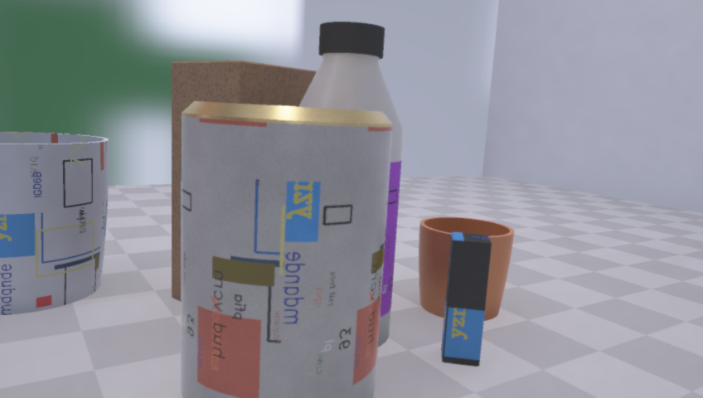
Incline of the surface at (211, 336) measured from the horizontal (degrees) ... 90
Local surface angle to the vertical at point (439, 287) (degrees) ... 6
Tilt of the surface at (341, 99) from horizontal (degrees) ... 65
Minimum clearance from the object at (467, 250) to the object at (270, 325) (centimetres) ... 3.8
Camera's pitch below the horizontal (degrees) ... 9
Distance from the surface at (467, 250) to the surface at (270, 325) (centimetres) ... 10.1
